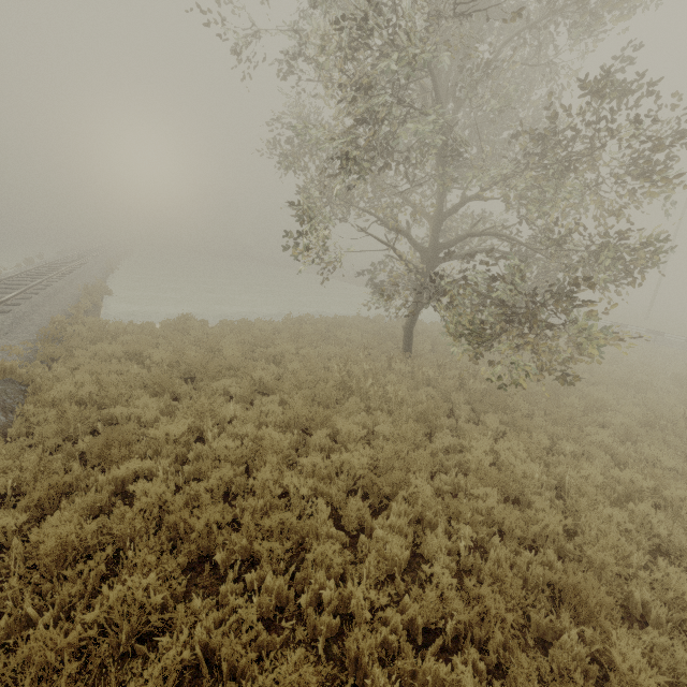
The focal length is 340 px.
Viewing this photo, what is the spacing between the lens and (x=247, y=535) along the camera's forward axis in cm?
455

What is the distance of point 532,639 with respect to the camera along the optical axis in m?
3.85

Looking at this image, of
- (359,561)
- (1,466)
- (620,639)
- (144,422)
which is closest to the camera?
(620,639)

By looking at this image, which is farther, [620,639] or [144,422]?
[144,422]

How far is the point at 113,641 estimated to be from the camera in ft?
10.8

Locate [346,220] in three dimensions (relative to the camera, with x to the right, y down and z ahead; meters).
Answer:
(0.10, -4.47, 12.48)

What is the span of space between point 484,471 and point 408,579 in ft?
8.57

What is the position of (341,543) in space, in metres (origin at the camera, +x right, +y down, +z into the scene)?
(-0.02, 2.83, 4.85)

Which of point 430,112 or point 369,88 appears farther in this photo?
point 430,112

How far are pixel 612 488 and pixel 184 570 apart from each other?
730cm

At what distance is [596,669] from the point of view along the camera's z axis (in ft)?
11.0

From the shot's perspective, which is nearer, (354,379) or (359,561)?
(359,561)

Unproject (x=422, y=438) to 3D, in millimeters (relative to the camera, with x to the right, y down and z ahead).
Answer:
(1686, 2030, 7340)

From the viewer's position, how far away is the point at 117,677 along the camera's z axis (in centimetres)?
320

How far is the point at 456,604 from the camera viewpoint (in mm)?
3863

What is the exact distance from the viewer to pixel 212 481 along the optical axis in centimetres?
513

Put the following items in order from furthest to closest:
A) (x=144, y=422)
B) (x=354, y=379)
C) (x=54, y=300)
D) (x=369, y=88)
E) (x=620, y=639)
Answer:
(x=54, y=300)
(x=354, y=379)
(x=144, y=422)
(x=369, y=88)
(x=620, y=639)

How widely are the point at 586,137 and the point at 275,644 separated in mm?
11253

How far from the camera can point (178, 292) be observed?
27.6m

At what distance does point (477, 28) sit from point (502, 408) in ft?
37.7

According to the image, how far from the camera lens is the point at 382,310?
1067 inches

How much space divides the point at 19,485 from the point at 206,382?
4317 millimetres
